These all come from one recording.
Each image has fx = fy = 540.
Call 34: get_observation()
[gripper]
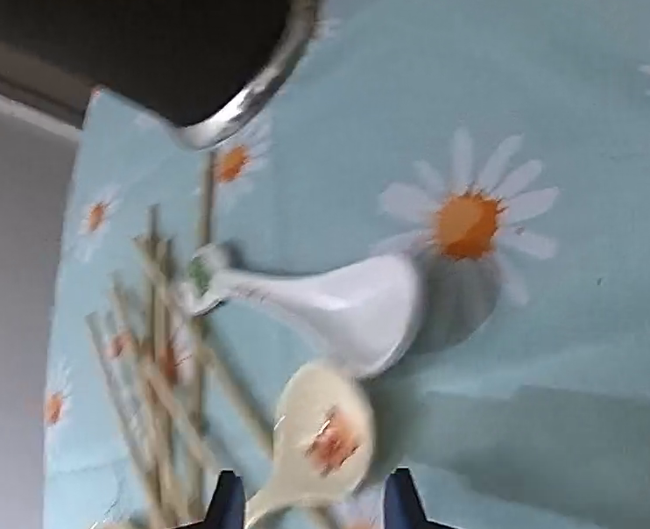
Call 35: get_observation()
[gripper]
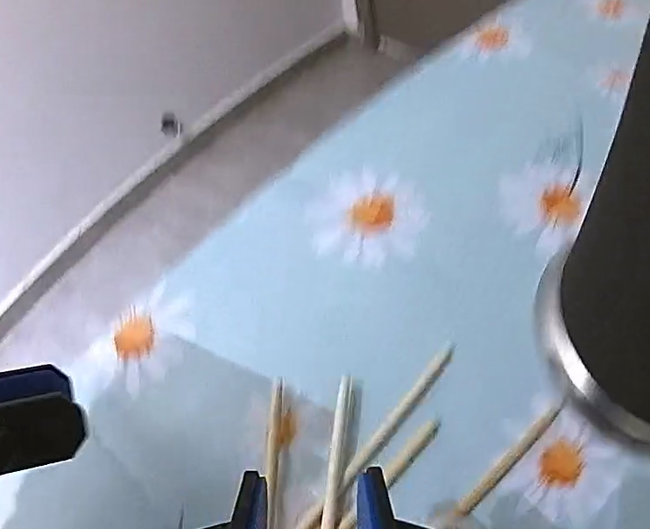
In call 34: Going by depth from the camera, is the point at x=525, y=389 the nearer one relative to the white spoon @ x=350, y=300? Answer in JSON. {"answer": true}
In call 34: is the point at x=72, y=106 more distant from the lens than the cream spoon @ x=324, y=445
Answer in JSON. {"answer": true}
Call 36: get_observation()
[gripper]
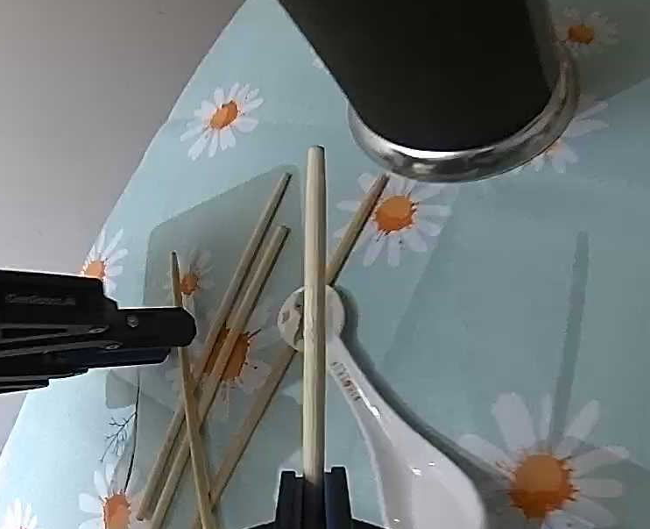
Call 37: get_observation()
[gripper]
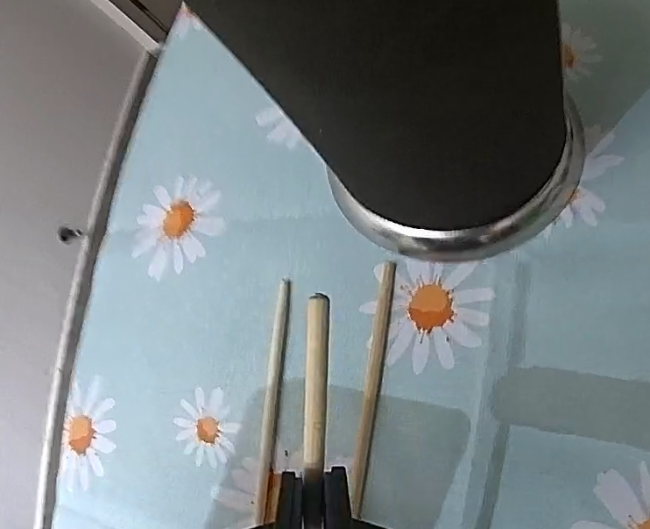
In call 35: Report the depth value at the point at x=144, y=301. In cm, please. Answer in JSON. {"answer_cm": 24.7}
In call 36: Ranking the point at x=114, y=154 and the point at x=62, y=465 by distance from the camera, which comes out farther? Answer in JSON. {"answer": "point at x=114, y=154"}
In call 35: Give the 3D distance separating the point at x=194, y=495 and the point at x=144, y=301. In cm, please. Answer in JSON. {"answer_cm": 9.7}
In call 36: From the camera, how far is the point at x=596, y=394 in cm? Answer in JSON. {"answer_cm": 17.3}
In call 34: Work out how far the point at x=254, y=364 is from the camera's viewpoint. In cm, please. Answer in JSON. {"answer_cm": 21.1}
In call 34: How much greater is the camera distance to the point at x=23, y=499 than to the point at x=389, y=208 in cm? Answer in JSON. {"answer_cm": 95.2}
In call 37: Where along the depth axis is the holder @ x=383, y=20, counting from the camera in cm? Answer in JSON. {"answer_cm": 11.0}
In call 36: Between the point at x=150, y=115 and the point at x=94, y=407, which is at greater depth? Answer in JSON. {"answer": "point at x=150, y=115"}
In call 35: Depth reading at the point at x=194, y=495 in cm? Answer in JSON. {"answer_cm": 19.5}
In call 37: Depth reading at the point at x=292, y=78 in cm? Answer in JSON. {"answer_cm": 13.9}
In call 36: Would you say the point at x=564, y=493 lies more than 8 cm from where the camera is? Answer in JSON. {"answer": true}
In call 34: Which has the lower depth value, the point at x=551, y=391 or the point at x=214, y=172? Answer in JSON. {"answer": "point at x=551, y=391"}
